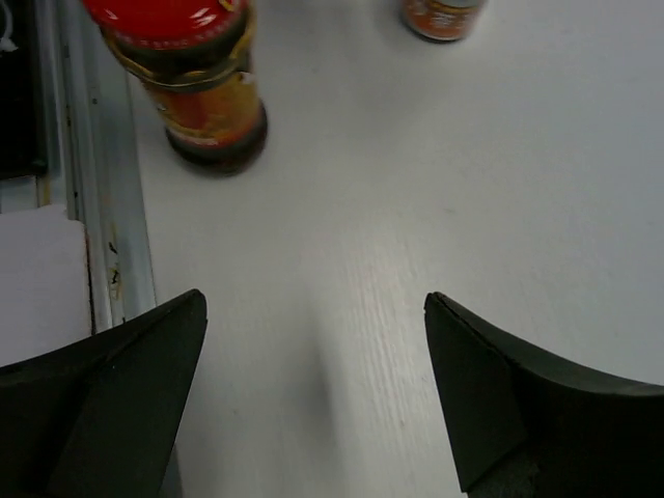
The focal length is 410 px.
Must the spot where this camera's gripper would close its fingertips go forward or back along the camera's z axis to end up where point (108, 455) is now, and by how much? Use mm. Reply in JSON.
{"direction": "back", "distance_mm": 64}

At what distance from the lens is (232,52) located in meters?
0.182

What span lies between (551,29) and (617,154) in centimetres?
11.6

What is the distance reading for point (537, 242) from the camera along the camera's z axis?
284mm

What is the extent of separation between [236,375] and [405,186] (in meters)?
0.168

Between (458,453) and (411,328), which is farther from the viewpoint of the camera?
(411,328)

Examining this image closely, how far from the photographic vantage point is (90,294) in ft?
0.824

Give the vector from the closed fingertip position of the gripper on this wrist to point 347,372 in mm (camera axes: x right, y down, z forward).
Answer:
(15, 57, 103)

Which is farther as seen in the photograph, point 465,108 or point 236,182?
point 465,108

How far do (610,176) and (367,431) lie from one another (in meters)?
0.256

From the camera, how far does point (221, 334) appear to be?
0.251 metres

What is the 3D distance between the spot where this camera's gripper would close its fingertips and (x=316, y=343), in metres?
0.113

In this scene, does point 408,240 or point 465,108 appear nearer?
point 408,240

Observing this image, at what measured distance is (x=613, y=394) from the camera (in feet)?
0.179

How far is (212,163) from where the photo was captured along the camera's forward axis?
0.262m

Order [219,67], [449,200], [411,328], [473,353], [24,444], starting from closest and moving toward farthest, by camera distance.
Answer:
[24,444]
[473,353]
[219,67]
[411,328]
[449,200]

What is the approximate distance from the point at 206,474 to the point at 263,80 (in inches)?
10.34

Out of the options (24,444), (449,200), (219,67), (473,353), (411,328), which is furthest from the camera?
(449,200)

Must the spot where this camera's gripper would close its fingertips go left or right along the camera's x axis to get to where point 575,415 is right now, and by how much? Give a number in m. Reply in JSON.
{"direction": "right", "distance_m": 0.042}

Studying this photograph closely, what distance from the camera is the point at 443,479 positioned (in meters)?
0.243

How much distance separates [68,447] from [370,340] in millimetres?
201

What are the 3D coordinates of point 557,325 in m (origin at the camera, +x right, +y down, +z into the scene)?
(0.152, 0.047, 0.271)

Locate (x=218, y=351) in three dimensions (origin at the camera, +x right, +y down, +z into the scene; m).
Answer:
(-0.070, 0.059, 0.249)

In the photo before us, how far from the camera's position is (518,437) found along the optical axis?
76 mm

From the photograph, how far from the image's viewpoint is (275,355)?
0.251m

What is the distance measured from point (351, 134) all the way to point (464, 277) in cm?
12.8

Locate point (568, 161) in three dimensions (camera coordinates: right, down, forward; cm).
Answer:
(17.6, -7.0, 30.1)
